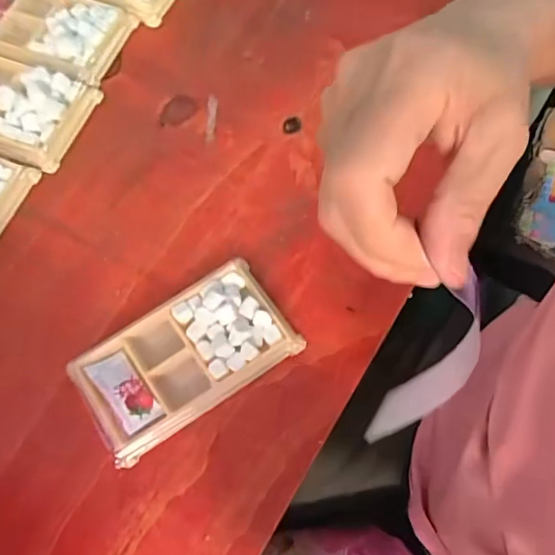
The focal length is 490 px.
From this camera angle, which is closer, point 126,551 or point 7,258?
point 126,551

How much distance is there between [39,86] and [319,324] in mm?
281

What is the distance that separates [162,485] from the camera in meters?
0.289

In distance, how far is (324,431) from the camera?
29.9cm

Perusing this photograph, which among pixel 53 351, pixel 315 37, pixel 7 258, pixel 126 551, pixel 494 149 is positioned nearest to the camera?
pixel 494 149

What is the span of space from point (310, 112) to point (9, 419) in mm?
313

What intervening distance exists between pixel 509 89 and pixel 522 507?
205 mm

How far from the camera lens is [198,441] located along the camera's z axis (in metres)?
0.302

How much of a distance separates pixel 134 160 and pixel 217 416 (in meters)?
0.214

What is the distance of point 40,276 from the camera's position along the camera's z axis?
1.184 feet

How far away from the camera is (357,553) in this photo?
314mm

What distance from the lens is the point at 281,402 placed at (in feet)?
1.020

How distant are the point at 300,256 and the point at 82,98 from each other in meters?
0.215

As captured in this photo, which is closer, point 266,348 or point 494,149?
point 494,149

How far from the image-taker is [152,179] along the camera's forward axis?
0.400 m

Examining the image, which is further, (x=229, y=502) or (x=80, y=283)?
(x=80, y=283)

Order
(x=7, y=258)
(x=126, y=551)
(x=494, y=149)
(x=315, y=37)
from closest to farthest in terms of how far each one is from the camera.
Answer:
(x=494, y=149)
(x=126, y=551)
(x=7, y=258)
(x=315, y=37)

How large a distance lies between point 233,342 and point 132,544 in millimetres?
137

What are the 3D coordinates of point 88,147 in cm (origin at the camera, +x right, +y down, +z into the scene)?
(-14.5, -9.5, 41.3)

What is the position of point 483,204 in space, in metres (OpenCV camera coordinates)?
(0.071, -0.024, 0.173)

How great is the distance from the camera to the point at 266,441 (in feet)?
0.985

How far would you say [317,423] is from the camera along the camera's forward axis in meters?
0.302

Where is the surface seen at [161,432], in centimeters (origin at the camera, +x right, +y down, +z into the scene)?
(-7.2, 9.8, 29.7)
